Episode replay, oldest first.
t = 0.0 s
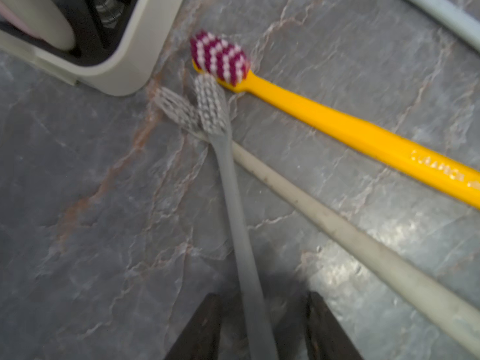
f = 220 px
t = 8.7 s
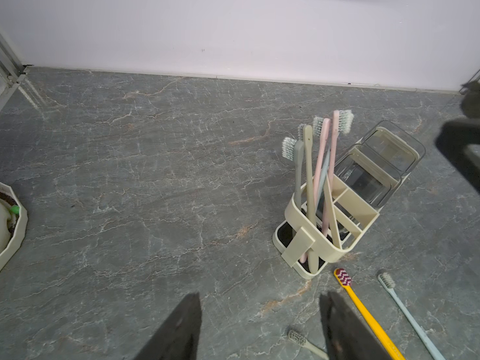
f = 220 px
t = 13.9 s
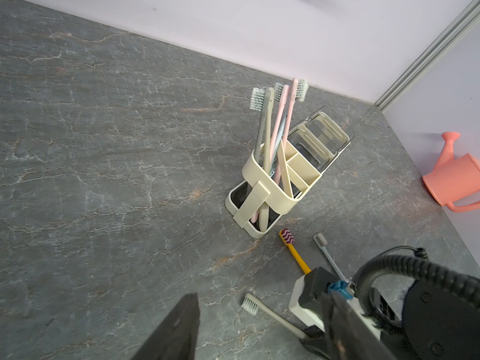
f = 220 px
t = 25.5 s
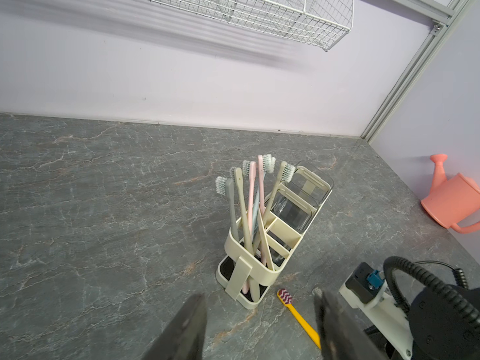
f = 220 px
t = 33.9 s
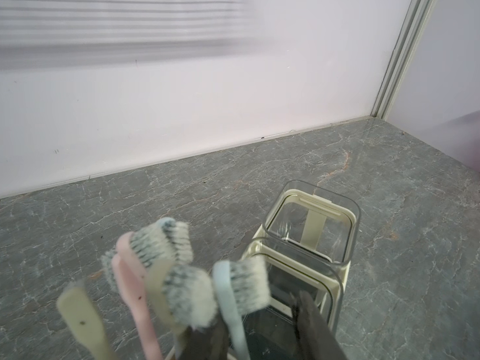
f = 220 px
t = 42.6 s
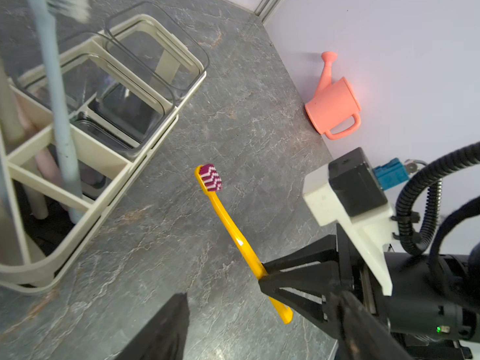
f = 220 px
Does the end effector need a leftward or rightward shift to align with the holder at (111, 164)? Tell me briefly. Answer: Left, as far as I can tell.
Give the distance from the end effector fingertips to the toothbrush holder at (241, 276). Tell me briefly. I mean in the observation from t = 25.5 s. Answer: Around 20.2 cm to the toothbrush holder at (241, 276).
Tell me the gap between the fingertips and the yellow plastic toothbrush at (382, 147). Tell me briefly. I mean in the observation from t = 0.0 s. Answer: I estimate 8.2 cm.
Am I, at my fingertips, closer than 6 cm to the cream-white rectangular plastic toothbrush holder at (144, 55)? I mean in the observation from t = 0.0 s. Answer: no
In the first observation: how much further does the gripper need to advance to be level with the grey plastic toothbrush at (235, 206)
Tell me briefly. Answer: About 2.0 cm along the axis.
